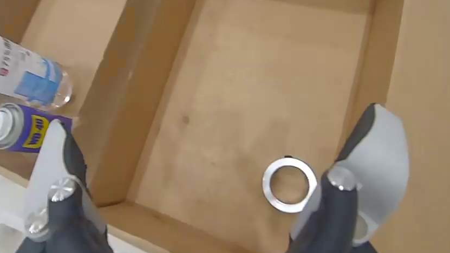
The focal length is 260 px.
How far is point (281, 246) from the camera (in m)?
0.240
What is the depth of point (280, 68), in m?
0.278
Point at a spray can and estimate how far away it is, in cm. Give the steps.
Pixel: (12, 126)
Opposite edges: (17, 151), (25, 106)
Apparent span = √((25 − 17)² + (151 − 106)²) = 46 px
Physical span ≈ 4.2 cm
Distance = focal length × physical span / apparent span = 260 × 4.2 / 46 = 23.7 cm
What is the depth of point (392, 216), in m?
0.173
